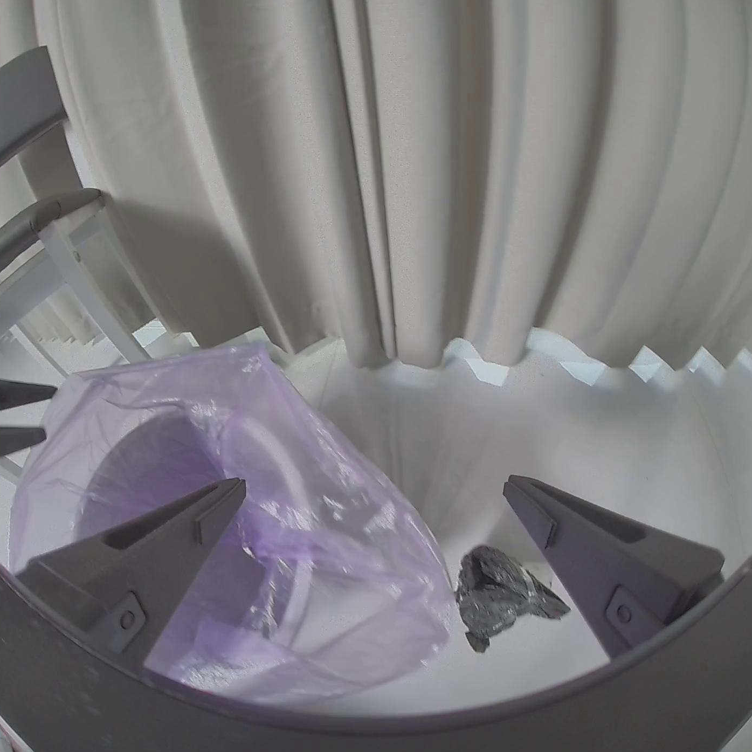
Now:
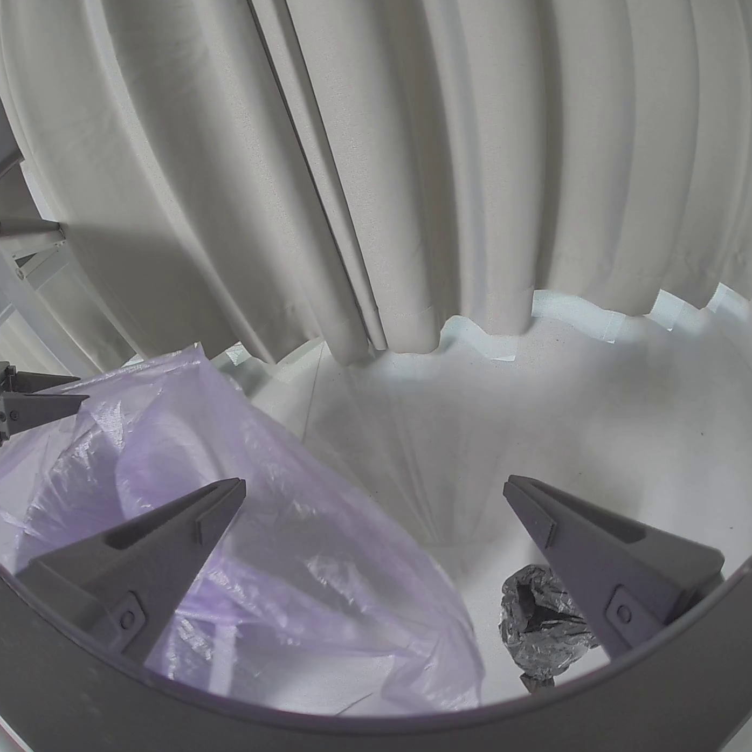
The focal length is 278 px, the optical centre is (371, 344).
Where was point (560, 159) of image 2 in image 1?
[578, 223]
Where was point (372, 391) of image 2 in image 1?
[376, 392]
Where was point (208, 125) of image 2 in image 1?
[270, 134]
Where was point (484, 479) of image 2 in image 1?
[458, 479]
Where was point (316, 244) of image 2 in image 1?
[353, 265]
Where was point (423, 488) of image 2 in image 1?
[409, 480]
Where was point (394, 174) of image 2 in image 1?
[433, 223]
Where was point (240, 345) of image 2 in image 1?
[261, 331]
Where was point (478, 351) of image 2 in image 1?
[473, 371]
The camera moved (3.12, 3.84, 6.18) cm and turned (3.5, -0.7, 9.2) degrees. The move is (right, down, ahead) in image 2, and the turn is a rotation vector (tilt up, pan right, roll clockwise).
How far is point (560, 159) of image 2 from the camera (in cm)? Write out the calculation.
Same point in image 1: (578, 223)
Lens distortion: too large to triangulate
Depth ≈ 28.6 cm
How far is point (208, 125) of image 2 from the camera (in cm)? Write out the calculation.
Same point in image 1: (270, 134)
Lens distortion: too large to triangulate
Depth ≈ 26.4 cm
